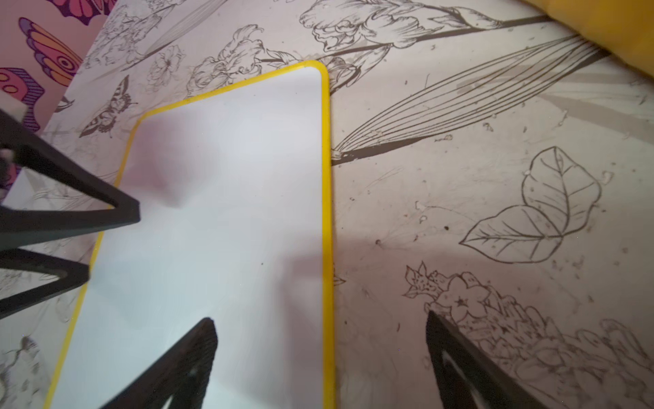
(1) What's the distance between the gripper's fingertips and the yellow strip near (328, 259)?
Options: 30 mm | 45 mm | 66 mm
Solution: 45 mm
